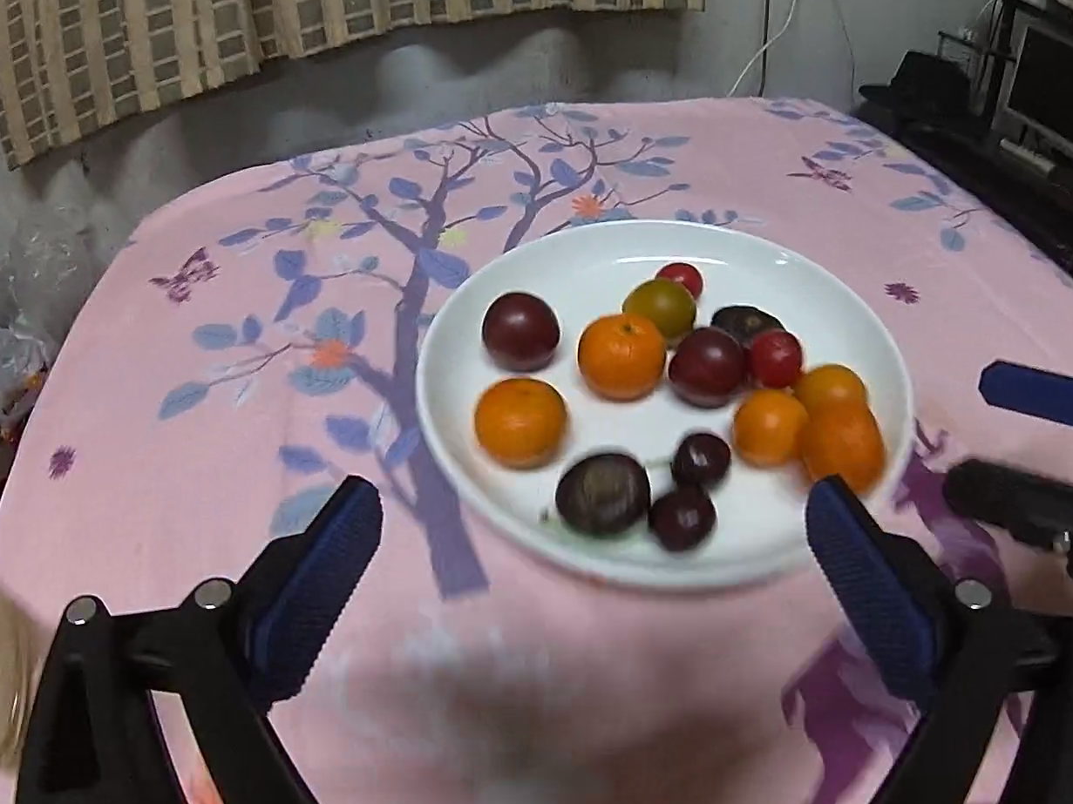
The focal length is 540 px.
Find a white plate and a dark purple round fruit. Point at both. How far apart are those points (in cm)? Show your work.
White plate: pixel (582, 271), depth ≈ 34.9 cm
Dark purple round fruit: pixel (519, 322), depth ≈ 27.6 cm
Difference across the image ≈ 4.7 cm
Depth difference = 34.9 − 27.6 = 7.3 cm
Distance = √(difference across the image² + depth difference²) = √(4.7² + 7.3²) = 8.7 cm
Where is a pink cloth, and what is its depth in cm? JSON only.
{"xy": [500, 723], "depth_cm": 16.0}
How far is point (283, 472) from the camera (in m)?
0.24
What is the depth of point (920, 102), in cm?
97.6
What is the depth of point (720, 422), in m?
0.27
